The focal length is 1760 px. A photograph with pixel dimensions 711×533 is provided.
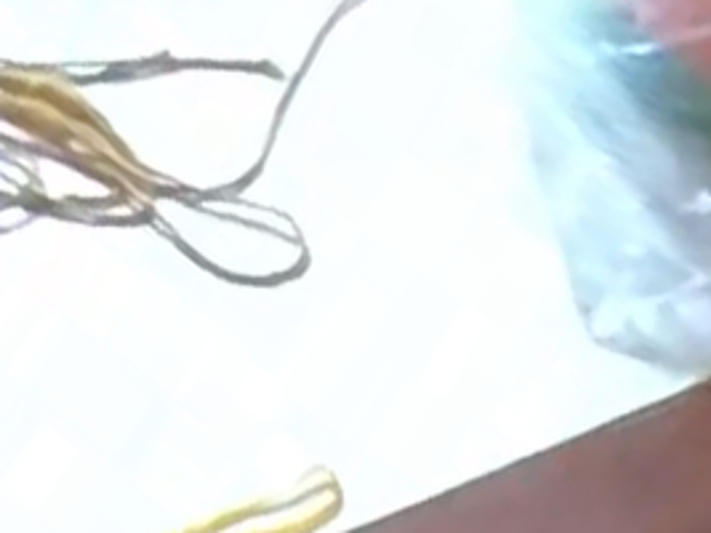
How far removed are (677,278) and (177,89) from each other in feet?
0.495

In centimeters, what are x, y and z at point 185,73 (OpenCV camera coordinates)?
(-4.9, -5.6, 50.9)

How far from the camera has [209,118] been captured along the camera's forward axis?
49.7cm

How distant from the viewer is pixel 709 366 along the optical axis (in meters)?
0.454

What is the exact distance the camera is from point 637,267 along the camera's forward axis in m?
0.465

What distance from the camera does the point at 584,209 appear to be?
0.476m

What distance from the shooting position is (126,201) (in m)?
0.471

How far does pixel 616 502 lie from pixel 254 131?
151mm

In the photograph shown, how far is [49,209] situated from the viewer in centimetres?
46.9

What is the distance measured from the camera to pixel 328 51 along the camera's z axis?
0.515 meters

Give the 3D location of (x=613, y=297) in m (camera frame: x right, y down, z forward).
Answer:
(0.066, 0.008, 0.462)

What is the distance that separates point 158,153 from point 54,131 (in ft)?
0.098

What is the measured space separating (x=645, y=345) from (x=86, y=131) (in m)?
0.161

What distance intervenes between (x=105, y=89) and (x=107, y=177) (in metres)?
0.038

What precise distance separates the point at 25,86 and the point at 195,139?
0.053 metres

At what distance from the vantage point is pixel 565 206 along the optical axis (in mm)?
477

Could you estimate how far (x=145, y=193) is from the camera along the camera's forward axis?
1.553 feet

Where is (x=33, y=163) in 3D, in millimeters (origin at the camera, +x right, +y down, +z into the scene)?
(-88, -28, 478)
